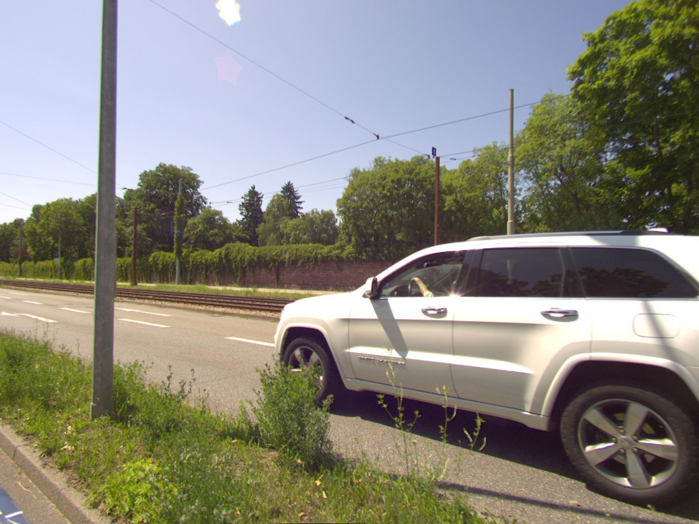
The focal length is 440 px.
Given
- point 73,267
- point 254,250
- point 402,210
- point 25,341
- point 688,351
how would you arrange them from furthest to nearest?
point 73,267, point 254,250, point 402,210, point 25,341, point 688,351

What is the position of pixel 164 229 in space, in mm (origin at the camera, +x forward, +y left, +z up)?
(49986, 21702, 3788)

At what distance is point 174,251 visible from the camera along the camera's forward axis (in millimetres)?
51278

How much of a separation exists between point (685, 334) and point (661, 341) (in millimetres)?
125

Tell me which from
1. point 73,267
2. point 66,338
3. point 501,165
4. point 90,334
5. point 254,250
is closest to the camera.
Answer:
point 66,338

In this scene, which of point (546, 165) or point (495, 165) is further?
point (546, 165)

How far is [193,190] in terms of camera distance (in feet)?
170

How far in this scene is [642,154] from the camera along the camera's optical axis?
1919cm

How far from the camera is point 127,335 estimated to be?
10556 mm

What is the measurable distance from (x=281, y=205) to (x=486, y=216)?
49727mm

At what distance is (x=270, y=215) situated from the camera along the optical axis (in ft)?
226

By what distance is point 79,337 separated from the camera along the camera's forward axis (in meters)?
9.85

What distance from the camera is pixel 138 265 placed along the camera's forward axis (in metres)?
48.2

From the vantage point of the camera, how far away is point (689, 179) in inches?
747

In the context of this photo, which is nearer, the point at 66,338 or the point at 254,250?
the point at 66,338

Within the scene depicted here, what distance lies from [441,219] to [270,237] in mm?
48136

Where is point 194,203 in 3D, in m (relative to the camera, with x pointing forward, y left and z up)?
(53.83, 19.57, 7.21)

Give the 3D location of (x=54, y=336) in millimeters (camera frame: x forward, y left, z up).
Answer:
(9878, 6942, -1717)

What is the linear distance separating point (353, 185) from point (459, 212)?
25.4 ft

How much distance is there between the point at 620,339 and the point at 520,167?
2222cm

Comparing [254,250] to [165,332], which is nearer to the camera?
[165,332]

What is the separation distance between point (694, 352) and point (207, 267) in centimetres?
3995

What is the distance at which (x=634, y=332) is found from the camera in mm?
2887
